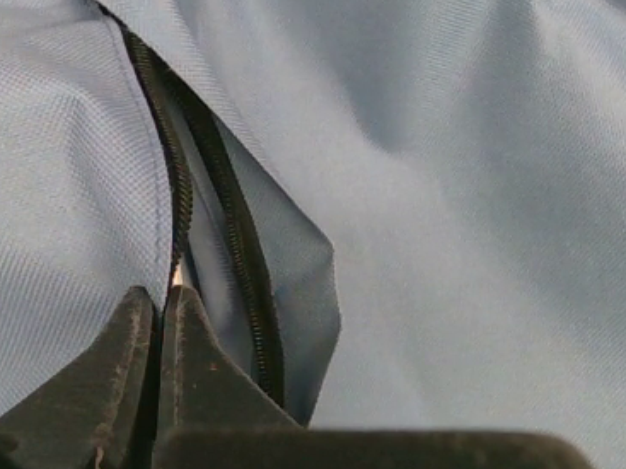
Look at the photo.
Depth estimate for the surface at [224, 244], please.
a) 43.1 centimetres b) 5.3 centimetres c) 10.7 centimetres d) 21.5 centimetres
d
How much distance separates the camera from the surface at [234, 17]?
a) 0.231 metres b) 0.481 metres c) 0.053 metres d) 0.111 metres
a
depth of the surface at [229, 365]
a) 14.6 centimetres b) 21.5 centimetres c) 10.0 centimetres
c
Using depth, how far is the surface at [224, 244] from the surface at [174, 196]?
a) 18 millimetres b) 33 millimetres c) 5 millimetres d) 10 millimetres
b
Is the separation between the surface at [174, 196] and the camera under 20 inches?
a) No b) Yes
b
